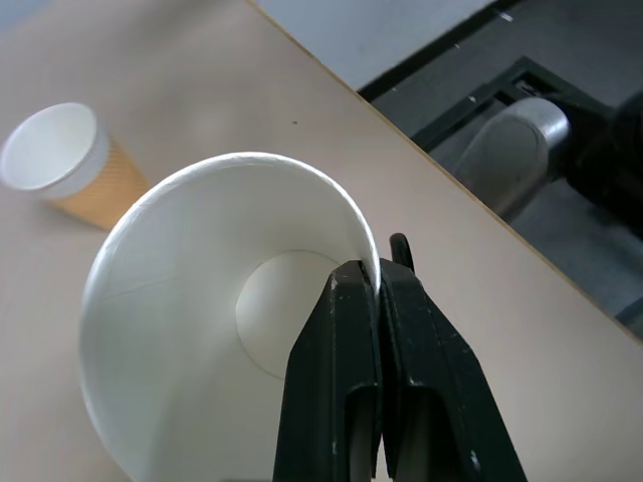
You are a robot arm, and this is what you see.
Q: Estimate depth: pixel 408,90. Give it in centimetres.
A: 105.4 cm.
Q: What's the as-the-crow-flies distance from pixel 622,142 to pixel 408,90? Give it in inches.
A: 31.2 in.
